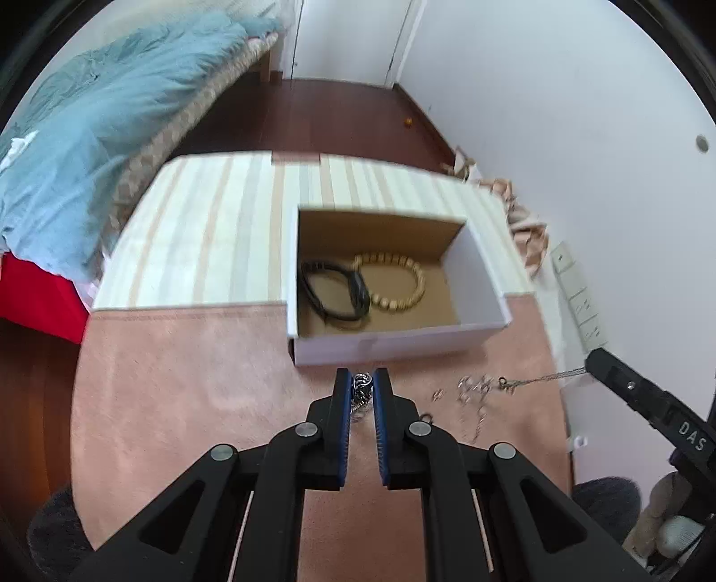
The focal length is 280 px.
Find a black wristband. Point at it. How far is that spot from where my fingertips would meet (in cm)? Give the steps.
Where the fingertips would meet: pixel (359, 375), depth ≈ 13.1 cm
Black wristband: pixel (359, 293), depth ≈ 24.0 cm
Ahead = object depth - fingertip depth = 24.0 - 13.1 = 10.9 cm
Right of the fingertips ≈ 0.0 cm
Down from the fingertips ≈ -4.4 cm
Distance = √(ahead² + right² + down²) = √(10.9² + 0.0² + (-4.4)²) = 11.8 cm
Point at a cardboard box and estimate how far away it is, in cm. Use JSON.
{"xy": [463, 308], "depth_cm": 27.8}
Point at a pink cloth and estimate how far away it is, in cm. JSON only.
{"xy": [168, 384], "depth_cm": 19.3}
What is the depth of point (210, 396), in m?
0.20
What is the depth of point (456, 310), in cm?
29.0
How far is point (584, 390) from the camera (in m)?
0.60
